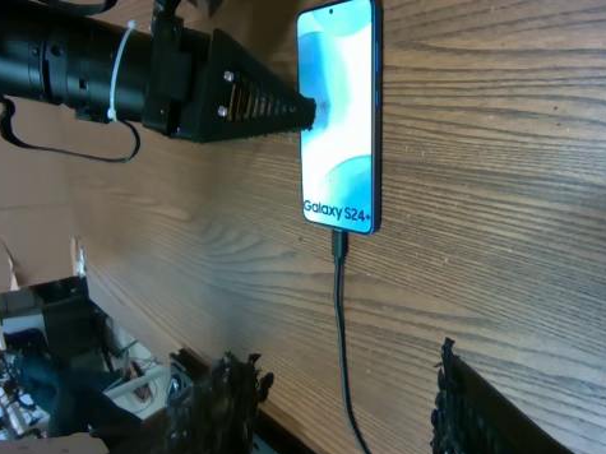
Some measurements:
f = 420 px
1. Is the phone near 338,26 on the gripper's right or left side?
left
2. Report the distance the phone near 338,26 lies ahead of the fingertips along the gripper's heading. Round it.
0.24 m
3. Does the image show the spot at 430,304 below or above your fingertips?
above
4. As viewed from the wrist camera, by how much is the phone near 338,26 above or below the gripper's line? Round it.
0.08 m up
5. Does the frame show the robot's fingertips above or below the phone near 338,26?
below
